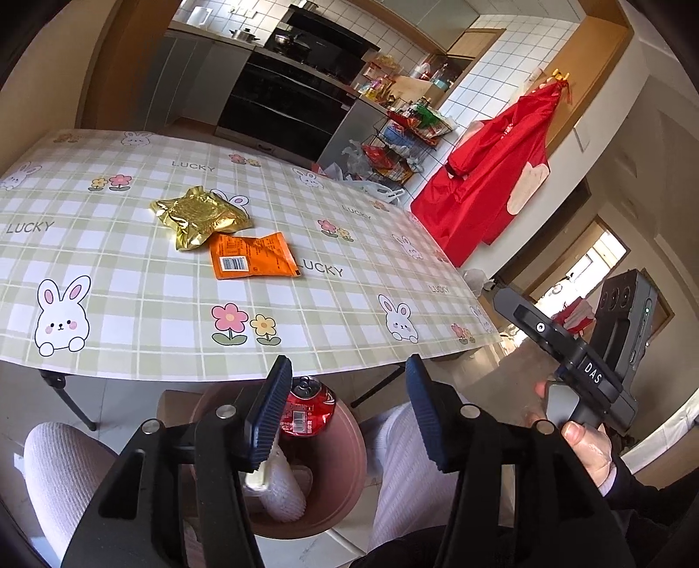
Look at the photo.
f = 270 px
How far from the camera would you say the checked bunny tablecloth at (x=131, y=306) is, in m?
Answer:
The depth is 0.210 m.
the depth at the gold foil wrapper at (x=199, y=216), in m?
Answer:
Looks like 0.325 m.
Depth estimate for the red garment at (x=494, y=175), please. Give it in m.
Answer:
Around 0.863 m.
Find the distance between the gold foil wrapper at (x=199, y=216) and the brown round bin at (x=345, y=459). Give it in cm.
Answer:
~42.8 cm
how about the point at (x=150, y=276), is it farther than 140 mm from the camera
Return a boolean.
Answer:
true
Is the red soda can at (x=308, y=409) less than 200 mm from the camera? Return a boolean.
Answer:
false
